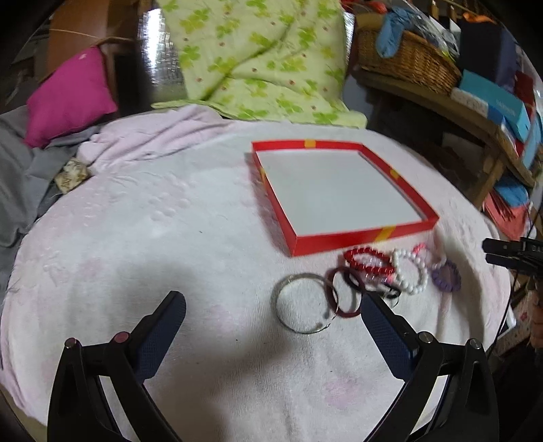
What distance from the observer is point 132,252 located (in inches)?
8.75

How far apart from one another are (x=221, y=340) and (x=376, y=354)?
0.481 feet

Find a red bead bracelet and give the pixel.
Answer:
(368, 262)

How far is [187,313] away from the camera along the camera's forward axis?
179 millimetres

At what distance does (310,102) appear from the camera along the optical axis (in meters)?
0.716

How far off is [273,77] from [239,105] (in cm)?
20.0

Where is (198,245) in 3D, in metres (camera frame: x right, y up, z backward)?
(-0.088, -0.015, -0.240)

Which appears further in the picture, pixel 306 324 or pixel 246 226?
pixel 246 226

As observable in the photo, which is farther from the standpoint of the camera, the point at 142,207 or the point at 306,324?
the point at 142,207

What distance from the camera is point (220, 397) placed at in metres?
0.129

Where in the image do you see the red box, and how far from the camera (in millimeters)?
(360, 238), 233 millimeters

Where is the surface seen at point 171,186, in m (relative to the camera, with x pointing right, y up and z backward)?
(-0.169, 0.080, -0.319)

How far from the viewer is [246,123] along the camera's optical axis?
58.2 centimetres

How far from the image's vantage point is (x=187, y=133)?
472mm

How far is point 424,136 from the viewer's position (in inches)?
29.00

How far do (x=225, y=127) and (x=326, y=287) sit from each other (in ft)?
1.752

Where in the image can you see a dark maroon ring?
[343, 292]

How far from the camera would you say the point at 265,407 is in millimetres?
127

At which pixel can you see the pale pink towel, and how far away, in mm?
(170, 221), 264 mm

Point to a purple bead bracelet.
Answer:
(445, 275)

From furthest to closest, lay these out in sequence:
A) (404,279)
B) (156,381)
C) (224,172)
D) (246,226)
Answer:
(224,172) > (246,226) > (404,279) > (156,381)

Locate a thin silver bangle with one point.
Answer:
[302, 303]

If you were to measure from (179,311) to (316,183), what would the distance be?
11.41 inches
